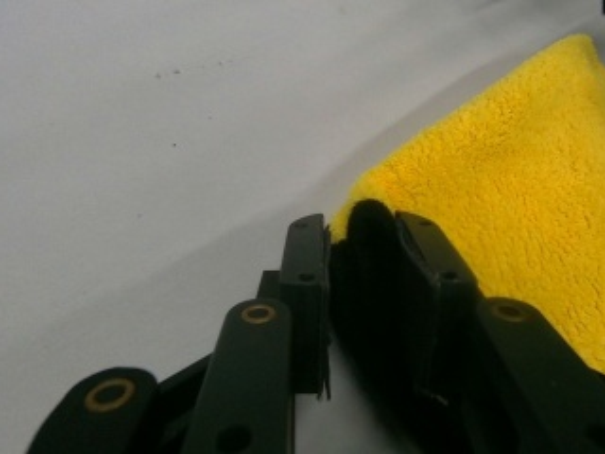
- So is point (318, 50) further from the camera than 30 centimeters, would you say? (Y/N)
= N
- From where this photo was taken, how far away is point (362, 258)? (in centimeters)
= 8.9
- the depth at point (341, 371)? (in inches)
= 3.5
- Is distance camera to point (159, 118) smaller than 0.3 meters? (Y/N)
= Y
